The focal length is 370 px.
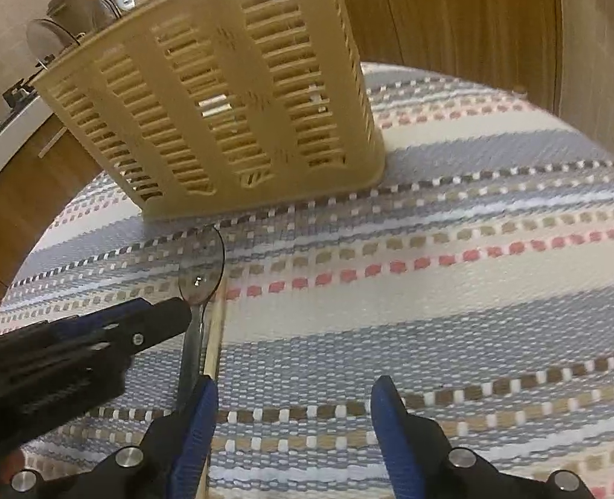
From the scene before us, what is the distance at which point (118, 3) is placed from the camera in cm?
88.0

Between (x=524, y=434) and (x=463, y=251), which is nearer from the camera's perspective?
(x=524, y=434)

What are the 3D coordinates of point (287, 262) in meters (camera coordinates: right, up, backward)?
(-0.011, -0.007, -0.206)

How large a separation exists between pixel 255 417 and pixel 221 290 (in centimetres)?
7.8

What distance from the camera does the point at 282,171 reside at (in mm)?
216

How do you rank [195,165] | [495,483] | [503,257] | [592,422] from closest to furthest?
[495,483], [592,422], [503,257], [195,165]

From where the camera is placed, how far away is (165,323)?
166 millimetres

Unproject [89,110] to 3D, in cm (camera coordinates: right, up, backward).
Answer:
(-12.8, 8.7, -18.4)

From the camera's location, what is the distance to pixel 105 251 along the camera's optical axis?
270mm

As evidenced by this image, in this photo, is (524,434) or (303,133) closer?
(524,434)

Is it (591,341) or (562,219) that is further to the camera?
(562,219)

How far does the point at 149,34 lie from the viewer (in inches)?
5.67

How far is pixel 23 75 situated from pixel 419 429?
1.48m

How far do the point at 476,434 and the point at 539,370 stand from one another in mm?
40

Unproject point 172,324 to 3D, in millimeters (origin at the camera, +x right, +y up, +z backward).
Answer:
(-66, -36, -171)

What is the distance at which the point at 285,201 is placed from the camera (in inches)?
9.19

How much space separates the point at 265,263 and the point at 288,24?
0.421 ft

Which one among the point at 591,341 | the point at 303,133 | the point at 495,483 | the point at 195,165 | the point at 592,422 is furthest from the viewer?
the point at 195,165

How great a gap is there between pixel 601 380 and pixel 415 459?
0.11 meters

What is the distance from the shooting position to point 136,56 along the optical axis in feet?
0.51

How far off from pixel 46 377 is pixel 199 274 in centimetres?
13.4

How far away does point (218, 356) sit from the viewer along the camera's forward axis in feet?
0.60

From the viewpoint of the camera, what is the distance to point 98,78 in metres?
0.16
